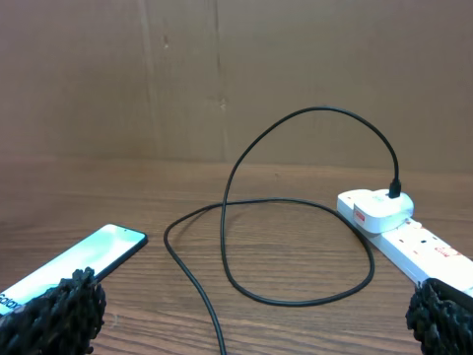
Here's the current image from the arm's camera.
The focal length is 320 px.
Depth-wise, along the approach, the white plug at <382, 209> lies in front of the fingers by 25.9 centimetres.
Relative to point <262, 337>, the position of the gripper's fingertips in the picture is higher.
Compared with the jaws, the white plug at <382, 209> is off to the right.
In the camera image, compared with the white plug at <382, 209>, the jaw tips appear lower.
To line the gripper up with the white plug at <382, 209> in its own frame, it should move 14.0 centimetres to the right and 12.3 centimetres down.
